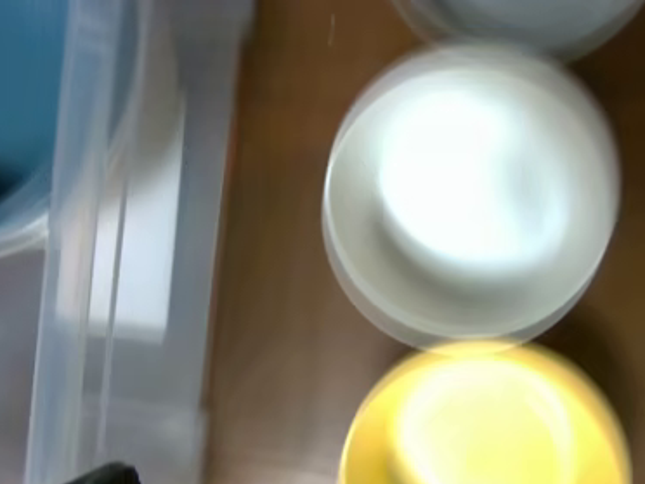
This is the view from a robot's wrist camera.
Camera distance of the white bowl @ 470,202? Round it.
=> 27 cm
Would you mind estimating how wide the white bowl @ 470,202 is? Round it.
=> 12 cm
